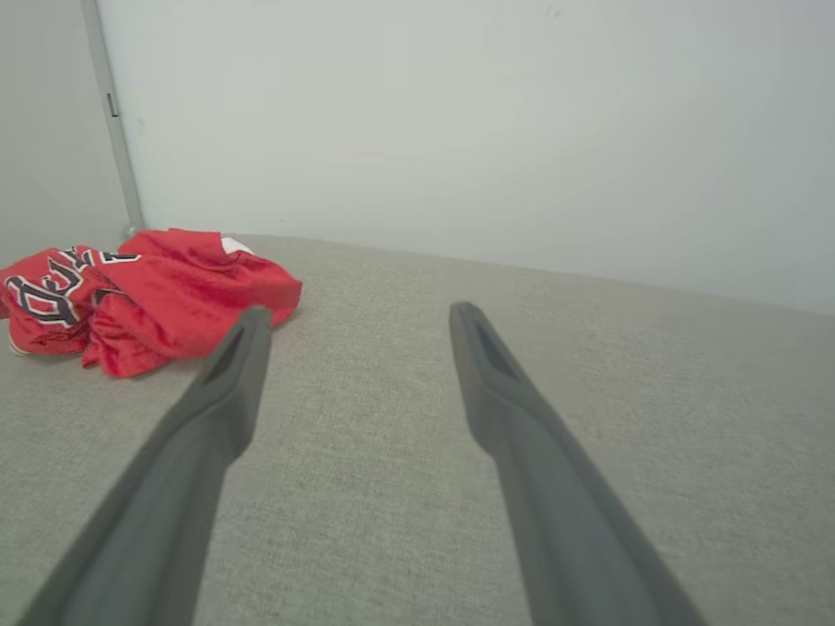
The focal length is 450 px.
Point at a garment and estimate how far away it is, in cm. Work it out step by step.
Position in the image: (139, 306)
Opposite edges: (9, 328), (289, 275)
Span in the image = √((289 − 9)² + (328 − 275)²) = 285 px
Real span ≈ 19.8 cm
Depth = focal length × real span / span in the image = 450 × 19.8 / 285 = 31.3 cm
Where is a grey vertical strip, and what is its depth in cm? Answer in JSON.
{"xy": [111, 103], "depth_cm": 71.4}
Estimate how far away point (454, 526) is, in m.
0.216
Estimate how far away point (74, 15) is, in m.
0.621
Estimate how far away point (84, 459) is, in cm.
24.4
